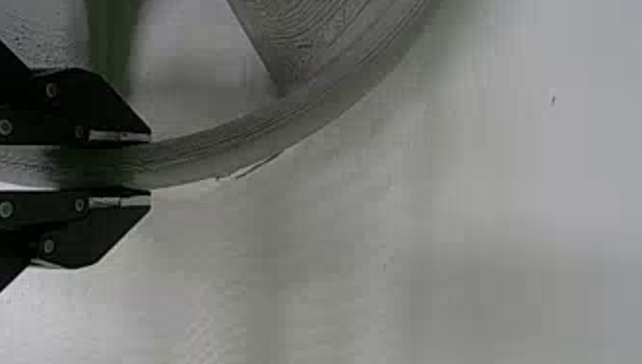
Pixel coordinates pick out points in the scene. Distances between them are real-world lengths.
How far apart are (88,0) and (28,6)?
0.082 ft

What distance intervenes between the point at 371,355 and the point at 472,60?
5.46 inches

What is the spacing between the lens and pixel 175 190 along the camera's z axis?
0.18m

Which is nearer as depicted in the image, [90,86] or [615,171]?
[90,86]

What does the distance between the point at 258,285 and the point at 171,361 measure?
0.05m

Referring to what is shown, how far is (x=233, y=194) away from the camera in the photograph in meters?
0.18

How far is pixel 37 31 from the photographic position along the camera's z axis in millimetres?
170

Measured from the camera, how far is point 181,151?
5.20 inches

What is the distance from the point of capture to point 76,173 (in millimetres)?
131

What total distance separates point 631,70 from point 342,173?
0.464 ft

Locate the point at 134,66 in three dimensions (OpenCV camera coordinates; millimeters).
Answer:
(-77, -48, 171)

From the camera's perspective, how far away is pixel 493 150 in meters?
0.19

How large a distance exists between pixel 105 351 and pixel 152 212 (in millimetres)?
63

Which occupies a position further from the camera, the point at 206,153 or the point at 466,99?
the point at 466,99

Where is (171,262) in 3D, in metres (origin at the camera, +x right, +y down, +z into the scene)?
(-0.065, 0.035, 0.182)

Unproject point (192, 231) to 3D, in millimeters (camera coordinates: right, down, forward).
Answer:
(-56, 21, 183)

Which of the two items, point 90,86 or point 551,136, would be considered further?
point 551,136

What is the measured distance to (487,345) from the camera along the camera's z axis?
0.606ft

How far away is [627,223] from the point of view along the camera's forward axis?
0.615 feet

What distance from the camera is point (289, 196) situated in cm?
18.4

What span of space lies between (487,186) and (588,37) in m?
0.09
